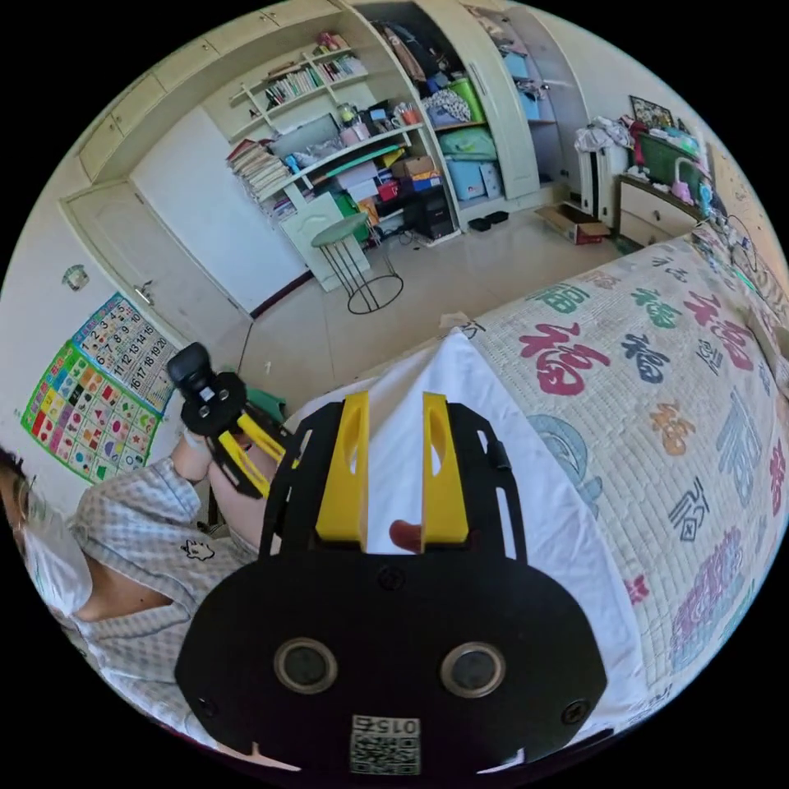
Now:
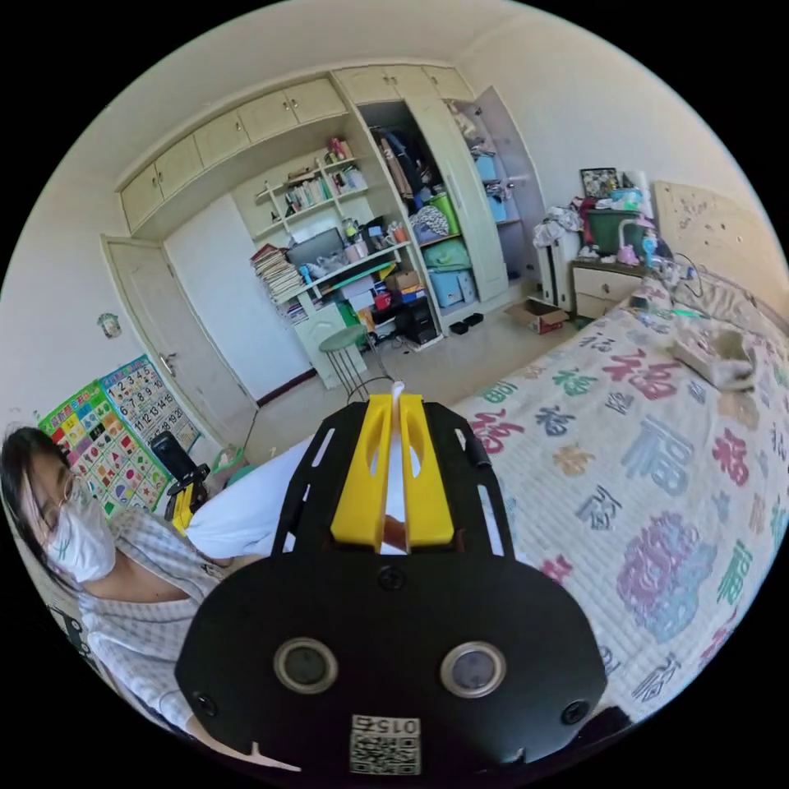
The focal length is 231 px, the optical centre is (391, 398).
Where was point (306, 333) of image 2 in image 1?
[295, 229]
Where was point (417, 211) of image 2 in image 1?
[432, 94]
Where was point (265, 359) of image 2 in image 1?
[253, 267]
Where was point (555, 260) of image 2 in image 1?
[600, 170]
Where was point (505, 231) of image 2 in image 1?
[537, 130]
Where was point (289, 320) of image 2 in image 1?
[276, 218]
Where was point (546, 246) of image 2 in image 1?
[590, 153]
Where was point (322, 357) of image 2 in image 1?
[316, 254]
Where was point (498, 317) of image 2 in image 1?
[526, 218]
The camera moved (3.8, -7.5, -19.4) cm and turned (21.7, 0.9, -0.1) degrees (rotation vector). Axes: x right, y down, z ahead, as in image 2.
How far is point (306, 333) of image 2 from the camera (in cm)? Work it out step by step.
Same point in image 1: (295, 229)
Lens distortion: too large to triangulate
Depth by eye ~ 169.8 cm
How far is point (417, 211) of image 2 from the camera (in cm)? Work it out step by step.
Same point in image 1: (432, 94)
Lens distortion: too large to triangulate
Depth by eye ~ 154.5 cm
